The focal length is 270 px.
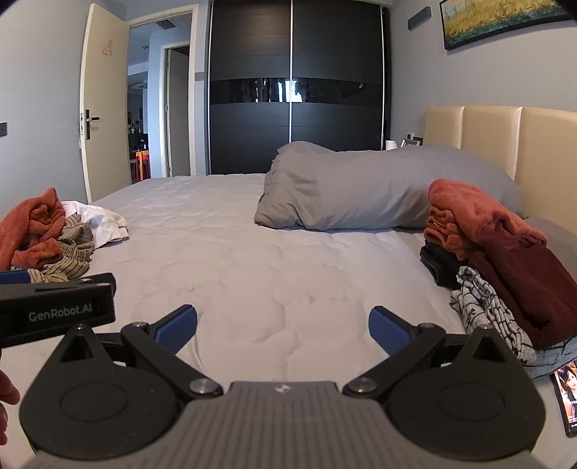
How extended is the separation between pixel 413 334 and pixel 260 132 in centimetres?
244.8

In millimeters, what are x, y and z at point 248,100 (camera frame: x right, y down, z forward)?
(-322, -1290, 2181)

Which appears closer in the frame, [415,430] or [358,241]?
[415,430]

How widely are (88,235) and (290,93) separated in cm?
214.4

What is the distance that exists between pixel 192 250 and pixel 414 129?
1939 mm

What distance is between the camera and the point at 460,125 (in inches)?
43.61

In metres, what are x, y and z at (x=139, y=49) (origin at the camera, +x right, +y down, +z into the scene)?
(-2.258, -3.044, 2.964)

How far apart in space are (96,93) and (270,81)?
60.23 inches

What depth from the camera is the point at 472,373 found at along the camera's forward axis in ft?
0.172

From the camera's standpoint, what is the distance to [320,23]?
1864 millimetres

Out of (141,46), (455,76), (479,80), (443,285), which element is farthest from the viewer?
(141,46)

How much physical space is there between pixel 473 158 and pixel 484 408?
3.666ft

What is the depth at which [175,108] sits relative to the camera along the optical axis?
318.3cm

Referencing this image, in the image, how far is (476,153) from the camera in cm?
101.2

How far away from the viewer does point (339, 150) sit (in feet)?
7.649

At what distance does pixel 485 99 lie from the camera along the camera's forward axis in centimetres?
95.4

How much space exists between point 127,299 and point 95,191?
1.931 metres

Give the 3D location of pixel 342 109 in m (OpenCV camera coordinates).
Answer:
(0.520, -1.214, 2.196)

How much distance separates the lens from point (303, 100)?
2.170m

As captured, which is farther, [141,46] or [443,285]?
[141,46]

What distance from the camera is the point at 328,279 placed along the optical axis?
49.7 cm

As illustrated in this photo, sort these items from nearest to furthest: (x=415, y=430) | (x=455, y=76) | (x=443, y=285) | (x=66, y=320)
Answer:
(x=415, y=430)
(x=66, y=320)
(x=443, y=285)
(x=455, y=76)

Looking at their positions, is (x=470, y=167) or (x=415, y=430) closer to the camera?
(x=415, y=430)
